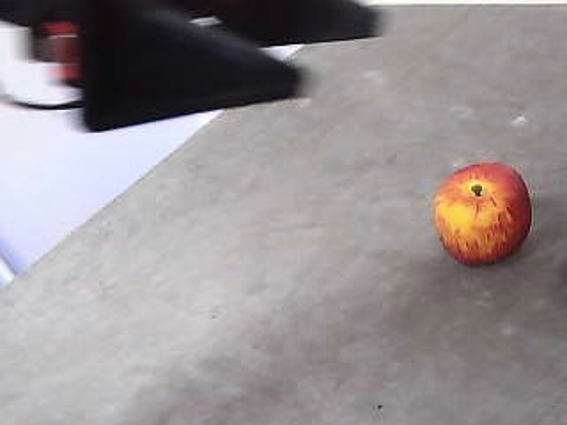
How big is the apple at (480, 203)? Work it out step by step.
Physical size ≈ 7.3 cm
Endpoints: (476, 165), (488, 262)
Size in pixels = √((488 - 476)² + (262 - 165)²) = 98 px
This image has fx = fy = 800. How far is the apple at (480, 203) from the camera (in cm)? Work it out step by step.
Depth = focal length × physical size / size in pixels = 800 × 7.3 / 98 = 59.6 cm
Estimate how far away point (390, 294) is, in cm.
64.2
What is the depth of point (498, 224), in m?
0.577
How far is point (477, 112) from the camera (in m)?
0.771
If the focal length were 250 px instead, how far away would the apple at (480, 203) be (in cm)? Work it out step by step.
Depth = focal length × physical size / size in pixels = 250 × 7.3 / 98 = 18.6 cm
